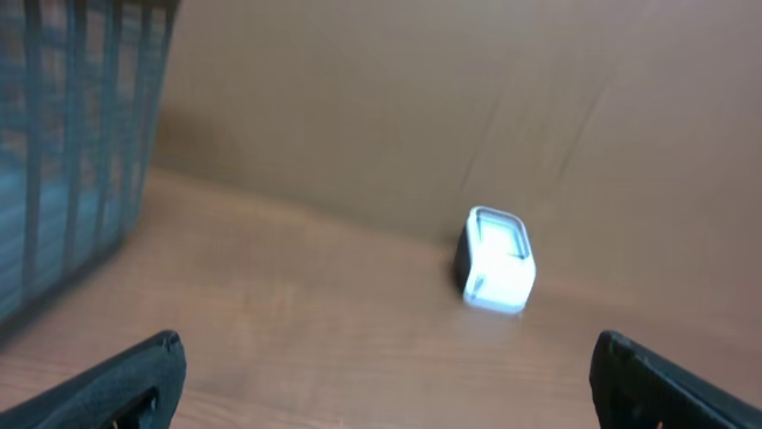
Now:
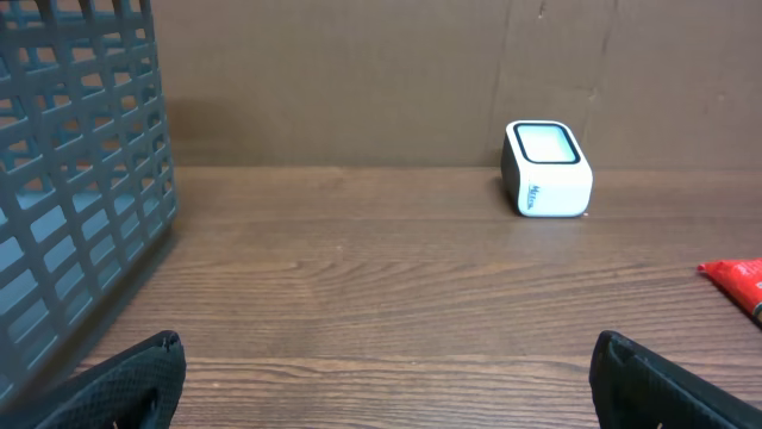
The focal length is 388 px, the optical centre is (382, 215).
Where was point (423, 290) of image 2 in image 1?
[363, 352]
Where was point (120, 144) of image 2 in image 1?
[105, 143]
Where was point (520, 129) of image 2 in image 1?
[482, 215]
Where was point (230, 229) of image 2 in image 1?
[183, 248]
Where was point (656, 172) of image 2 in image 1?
[588, 284]
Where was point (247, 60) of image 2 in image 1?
[244, 90]
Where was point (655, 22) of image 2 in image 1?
[605, 157]
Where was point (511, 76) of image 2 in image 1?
[481, 170]
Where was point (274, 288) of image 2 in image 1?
[216, 320]
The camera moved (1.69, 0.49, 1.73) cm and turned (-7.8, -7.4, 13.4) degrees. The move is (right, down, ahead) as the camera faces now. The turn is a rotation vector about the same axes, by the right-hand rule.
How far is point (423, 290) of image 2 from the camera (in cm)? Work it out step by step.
Match in image 1: (363, 352)
Lens distortion: small
Without the rotation = (363, 352) rotated by (7.8, 7.4, -13.4) degrees = (438, 291)
Shift in x = 438 - 423 = 15 px
Pixels from centre = 438 - 382 = 56 px
Depth = (focal length × move right - pixels from centre × move ahead) / shift = (388 × 1.69 - 56 × 1.73) / 15 = (655.72 - 96.88) / 15 = 558.84 / 15 = 37.3 cm
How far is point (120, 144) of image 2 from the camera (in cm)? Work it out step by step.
Match in image 1: (105, 143)
Lens distortion: small
Without the rotation = (105, 143) rotated by (7.8, 7.4, -13.4) degrees = (155, 153)
Shift in x = 155 - 120 = 35 px
Pixels from centre = 155 - 382 = -227 px
Depth = (focal length × move right - pixels from centre × move ahead) / shift = (388 × 1.69 - (-227) × 1.73) / 35 = (655.72 - (-392.71)) / 35 = 1048.43 / 35 = 30.0 cm
